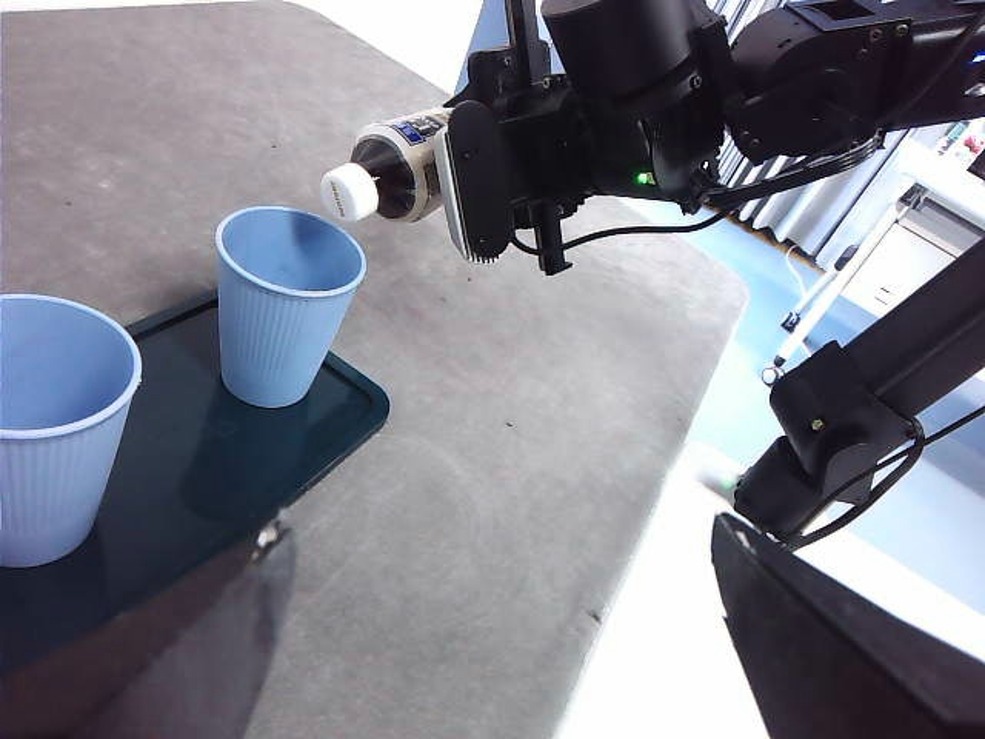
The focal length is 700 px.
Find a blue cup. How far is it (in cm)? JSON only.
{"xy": [293, 270], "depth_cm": 46.9}
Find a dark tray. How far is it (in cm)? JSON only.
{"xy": [210, 465], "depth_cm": 41.8}
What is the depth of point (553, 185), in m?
0.380
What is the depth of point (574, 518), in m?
0.510
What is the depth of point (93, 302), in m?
0.483
